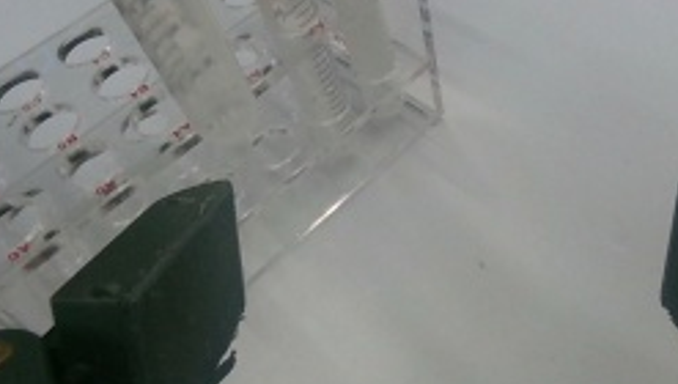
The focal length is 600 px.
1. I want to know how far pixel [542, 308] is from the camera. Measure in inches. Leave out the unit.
7.1
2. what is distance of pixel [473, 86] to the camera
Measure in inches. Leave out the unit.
9.6
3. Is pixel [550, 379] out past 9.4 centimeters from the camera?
Yes
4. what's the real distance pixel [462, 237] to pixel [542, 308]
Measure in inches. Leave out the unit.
1.5
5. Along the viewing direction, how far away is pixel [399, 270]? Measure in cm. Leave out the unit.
20.2
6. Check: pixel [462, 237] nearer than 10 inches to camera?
Yes
